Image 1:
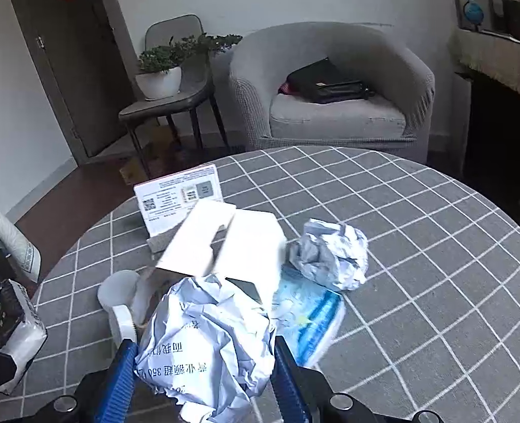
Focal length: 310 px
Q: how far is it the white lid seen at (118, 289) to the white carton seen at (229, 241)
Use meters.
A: 0.10 m
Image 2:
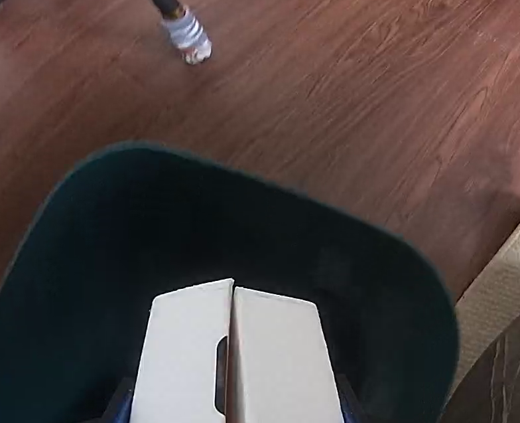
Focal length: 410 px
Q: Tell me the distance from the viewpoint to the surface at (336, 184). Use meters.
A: 0.50 m
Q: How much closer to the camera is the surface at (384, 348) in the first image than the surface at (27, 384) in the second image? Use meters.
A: 0.05 m
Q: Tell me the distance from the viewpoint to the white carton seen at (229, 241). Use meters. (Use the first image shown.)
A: 0.19 m
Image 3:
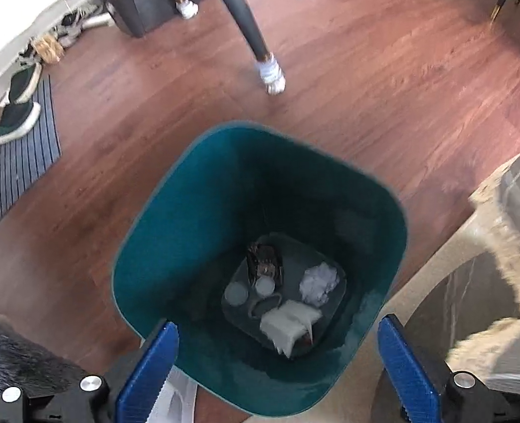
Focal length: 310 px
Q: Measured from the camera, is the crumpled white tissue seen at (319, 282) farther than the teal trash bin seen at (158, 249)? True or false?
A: True
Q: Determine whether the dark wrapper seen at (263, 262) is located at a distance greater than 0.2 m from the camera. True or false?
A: True
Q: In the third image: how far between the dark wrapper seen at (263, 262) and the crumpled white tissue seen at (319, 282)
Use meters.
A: 0.10 m
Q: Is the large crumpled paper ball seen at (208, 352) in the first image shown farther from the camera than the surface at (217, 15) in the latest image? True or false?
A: False
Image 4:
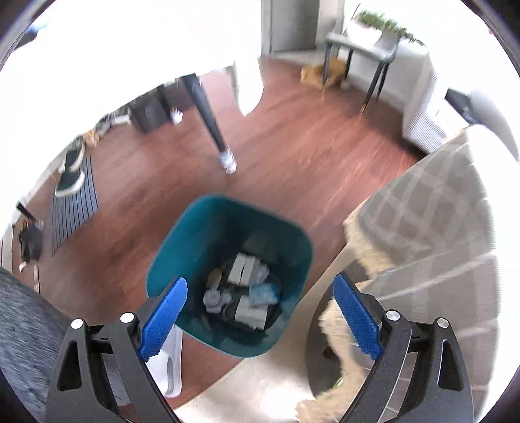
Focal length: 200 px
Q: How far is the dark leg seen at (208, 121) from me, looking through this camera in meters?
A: 0.54 m
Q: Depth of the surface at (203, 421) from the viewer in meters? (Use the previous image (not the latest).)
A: 0.44 m
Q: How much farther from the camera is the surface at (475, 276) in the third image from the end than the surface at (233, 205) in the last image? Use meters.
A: 0.10 m
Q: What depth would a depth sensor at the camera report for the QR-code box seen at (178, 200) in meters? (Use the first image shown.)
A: 0.27 m
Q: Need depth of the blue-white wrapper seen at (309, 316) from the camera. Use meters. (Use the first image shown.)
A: 0.17 m
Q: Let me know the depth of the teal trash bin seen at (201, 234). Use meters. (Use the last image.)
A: 0.40 m
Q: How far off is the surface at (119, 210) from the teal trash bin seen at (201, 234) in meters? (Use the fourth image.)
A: 0.54 m
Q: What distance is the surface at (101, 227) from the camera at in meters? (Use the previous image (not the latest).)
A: 0.62 m
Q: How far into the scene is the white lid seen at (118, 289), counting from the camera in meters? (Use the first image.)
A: 0.21 m
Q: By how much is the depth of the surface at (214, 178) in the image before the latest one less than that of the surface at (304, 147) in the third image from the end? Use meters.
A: 0.18 m
